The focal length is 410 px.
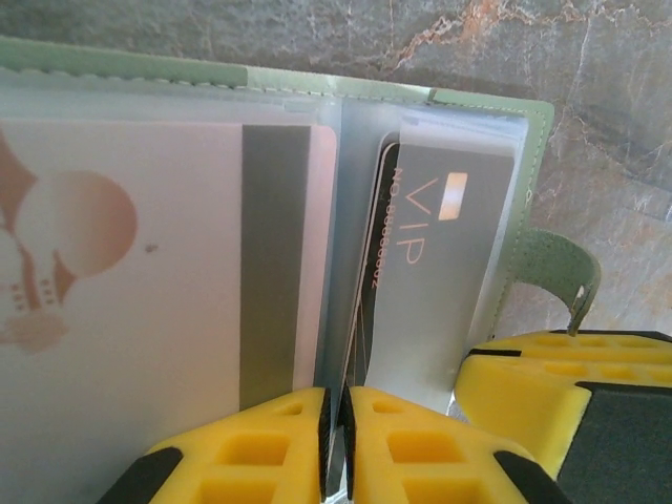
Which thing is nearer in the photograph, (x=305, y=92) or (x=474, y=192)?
(x=305, y=92)

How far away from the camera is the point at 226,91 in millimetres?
66

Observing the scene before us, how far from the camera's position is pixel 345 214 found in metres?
0.087

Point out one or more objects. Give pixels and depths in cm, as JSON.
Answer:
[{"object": "dark card", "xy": [380, 253], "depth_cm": 9.2}, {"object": "grey VIP card", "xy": [452, 273], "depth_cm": 11.6}, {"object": "pale card", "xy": [159, 273], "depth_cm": 6.0}]

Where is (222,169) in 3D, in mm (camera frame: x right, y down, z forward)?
(-16, -12, 62)

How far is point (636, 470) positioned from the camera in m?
0.096

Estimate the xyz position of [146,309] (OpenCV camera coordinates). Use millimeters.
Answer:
(-27, 8, 61)

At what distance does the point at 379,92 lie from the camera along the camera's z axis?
0.087m

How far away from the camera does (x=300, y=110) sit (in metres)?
0.075

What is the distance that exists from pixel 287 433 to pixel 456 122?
0.268ft

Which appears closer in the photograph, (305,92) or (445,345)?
(305,92)

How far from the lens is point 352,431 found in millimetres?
73

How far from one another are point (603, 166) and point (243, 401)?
0.186 m

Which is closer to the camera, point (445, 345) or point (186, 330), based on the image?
point (186, 330)

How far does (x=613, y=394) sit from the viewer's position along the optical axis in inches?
3.78

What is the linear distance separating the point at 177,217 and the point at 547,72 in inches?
4.87

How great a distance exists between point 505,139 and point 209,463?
0.110 metres

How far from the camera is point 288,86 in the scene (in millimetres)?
73
